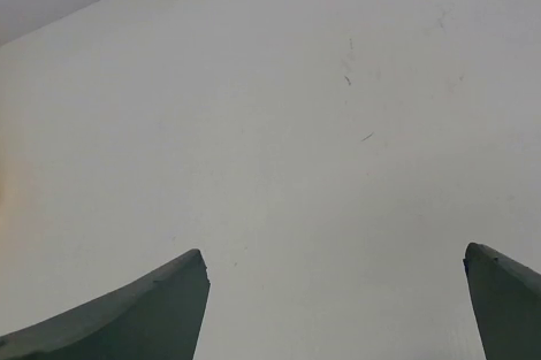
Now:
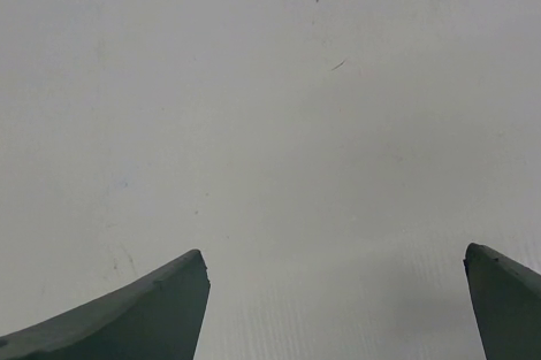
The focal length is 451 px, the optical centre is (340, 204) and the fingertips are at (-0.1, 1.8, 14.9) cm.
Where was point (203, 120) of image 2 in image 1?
[245, 183]
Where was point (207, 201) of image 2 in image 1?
[244, 253]
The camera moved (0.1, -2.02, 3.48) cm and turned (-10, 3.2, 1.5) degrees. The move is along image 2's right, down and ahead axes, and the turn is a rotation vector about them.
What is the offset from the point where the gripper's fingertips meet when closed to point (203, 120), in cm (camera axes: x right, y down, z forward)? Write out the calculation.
Match in image 1: (245, 183)
Lens distortion: small
With the camera's turn undone = (245, 183) rotated by (10, -3.2, -1.5) degrees = (214, 105)
Parallax in y = 105 - 120 = -15 px
Pixels from centre = 105 - 204 = -99 px
Depth = (focal length * move down - pixels from centre * move ahead) / parallax = (451 * (-2.02) - (-99) * 3.48) / (-15) = (-911.02 - (-344.52)) / (-15) = -566.5 / (-15) = 37.8 cm
Right of the camera: about -11.6 cm
Down from the camera: about -7.1 cm
From the fingertips = (right, down, depth) - fingertips = (-11.6, -7.1, 37.8) - (-0.1, 1.8, 14.9) = (-11.5, -8.9, 22.9) cm
Is that point where the fingertips would close? no
